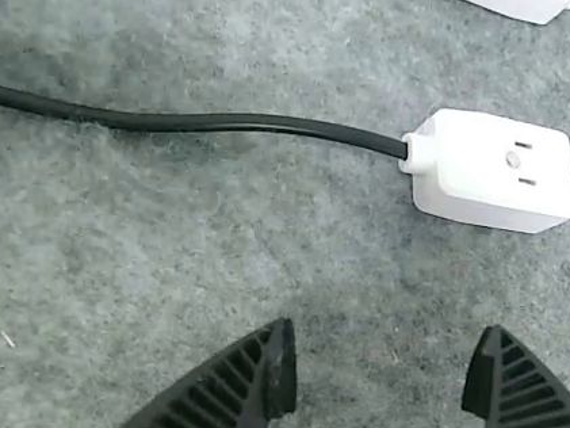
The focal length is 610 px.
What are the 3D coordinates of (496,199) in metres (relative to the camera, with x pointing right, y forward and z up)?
(0.061, 0.173, 0.004)

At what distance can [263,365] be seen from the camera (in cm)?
11.4

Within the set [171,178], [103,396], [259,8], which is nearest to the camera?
[103,396]

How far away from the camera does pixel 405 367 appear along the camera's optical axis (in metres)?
0.169

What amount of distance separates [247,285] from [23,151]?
0.212ft

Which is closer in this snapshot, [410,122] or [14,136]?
[14,136]

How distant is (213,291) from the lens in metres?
0.162

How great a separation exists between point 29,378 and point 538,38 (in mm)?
203

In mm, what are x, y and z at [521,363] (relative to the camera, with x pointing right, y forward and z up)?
(44, 110, -28)

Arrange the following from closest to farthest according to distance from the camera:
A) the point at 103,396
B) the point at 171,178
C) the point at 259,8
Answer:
the point at 103,396 → the point at 171,178 → the point at 259,8

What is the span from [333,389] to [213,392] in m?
0.065

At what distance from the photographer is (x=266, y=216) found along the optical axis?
0.173 meters

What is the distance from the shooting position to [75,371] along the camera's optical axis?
5.83 inches

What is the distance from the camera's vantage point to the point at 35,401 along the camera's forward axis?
0.144 metres

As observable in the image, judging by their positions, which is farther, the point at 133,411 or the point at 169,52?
the point at 169,52

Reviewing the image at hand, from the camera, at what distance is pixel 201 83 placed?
18.0 cm

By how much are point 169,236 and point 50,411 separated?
0.162 feet

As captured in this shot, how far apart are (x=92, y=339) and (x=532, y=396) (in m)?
0.102

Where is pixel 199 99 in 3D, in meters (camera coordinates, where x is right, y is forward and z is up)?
(-0.024, 0.178, 0.032)

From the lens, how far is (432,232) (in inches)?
7.31

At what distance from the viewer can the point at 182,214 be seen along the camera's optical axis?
0.166 meters

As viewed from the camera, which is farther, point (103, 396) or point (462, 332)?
point (462, 332)

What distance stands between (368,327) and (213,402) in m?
0.078
